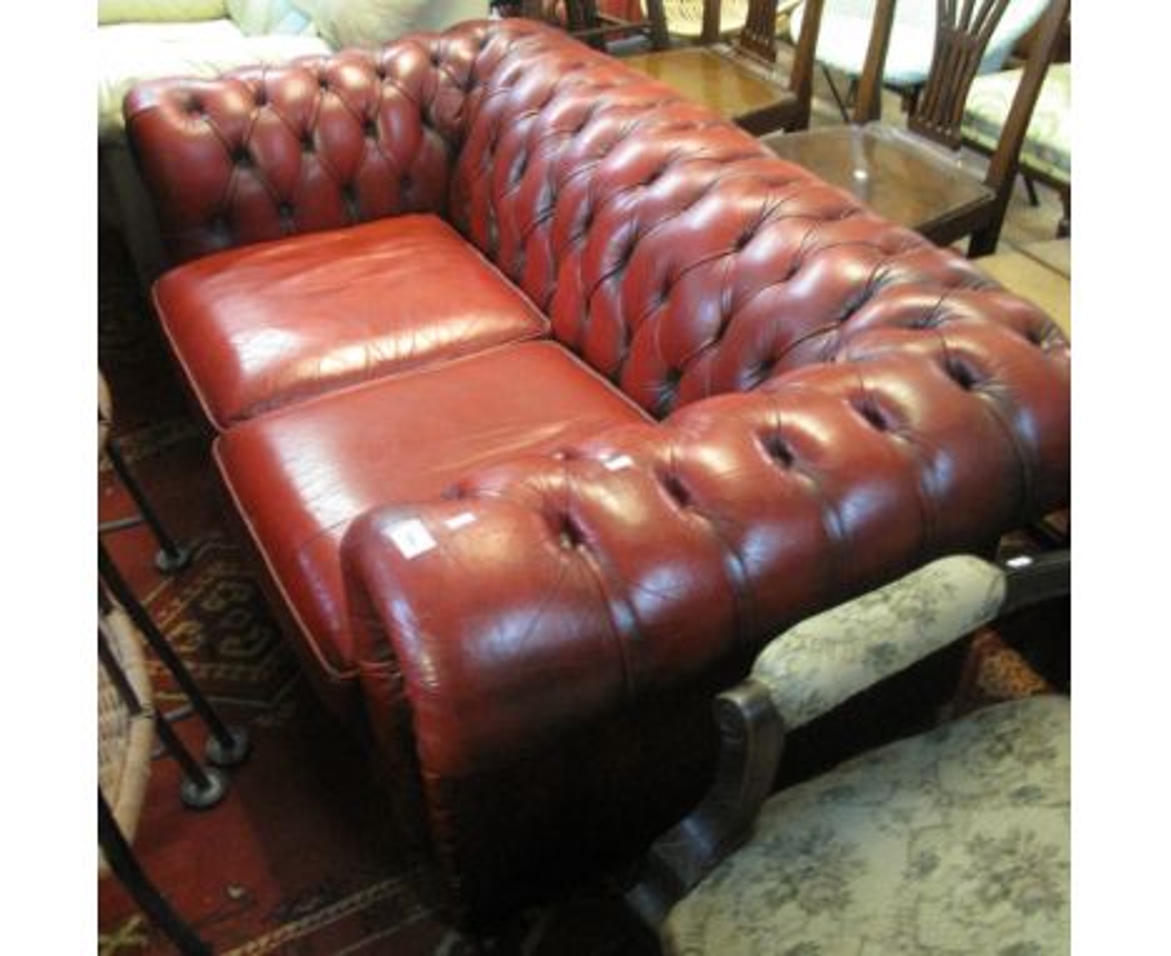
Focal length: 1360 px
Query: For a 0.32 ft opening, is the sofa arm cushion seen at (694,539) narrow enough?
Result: nope
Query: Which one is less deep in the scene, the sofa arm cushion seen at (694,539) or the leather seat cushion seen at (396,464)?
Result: the sofa arm cushion
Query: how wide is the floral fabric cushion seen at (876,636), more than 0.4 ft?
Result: nope
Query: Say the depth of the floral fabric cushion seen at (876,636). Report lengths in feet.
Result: 4.2 ft
